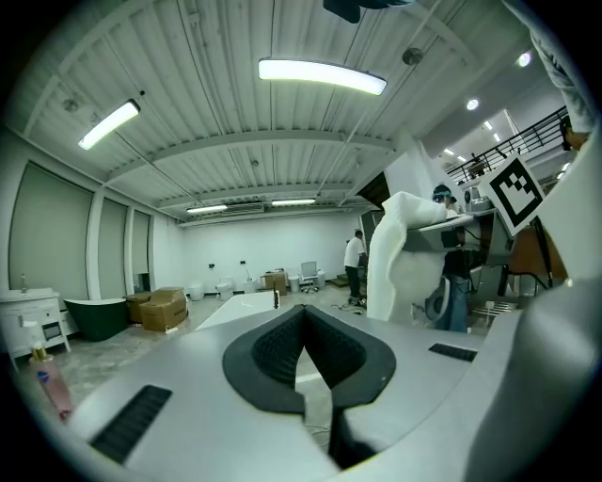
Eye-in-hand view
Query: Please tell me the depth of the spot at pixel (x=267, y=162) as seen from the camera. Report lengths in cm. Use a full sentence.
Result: Relative to the camera, the spot at pixel (x=267, y=162) sits at a depth of 255.8 centimetres.
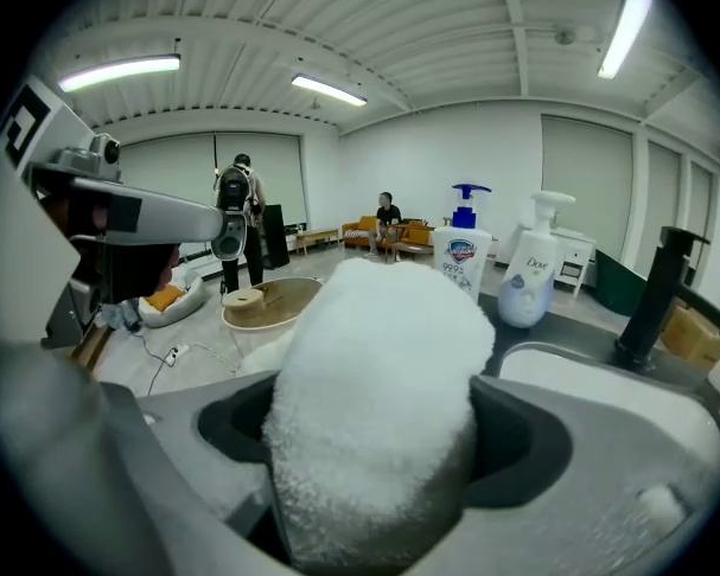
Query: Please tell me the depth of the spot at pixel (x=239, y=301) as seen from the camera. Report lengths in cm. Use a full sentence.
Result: Relative to the camera, the spot at pixel (x=239, y=301) sits at a depth of 80.3 centimetres.
